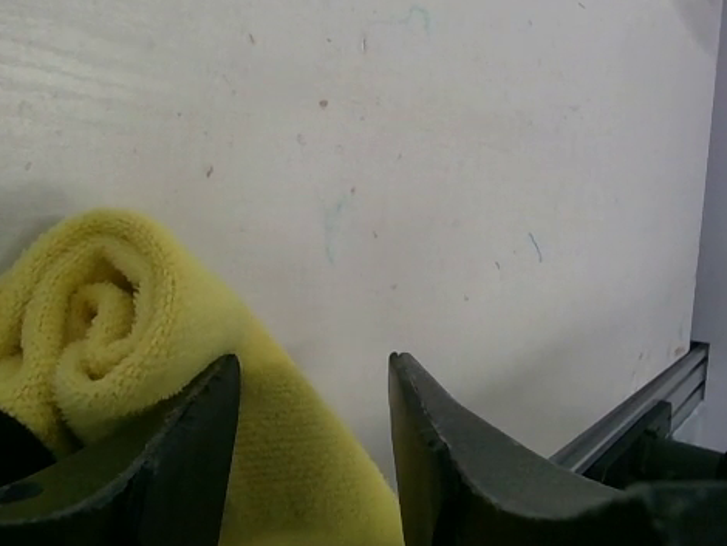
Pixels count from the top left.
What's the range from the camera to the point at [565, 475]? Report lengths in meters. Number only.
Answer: 0.077
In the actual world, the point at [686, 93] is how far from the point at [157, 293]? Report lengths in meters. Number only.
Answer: 0.571
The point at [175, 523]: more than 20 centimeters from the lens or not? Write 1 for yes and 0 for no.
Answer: 0
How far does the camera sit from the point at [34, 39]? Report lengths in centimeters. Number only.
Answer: 12.3
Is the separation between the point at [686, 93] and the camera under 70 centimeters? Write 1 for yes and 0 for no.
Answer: 1
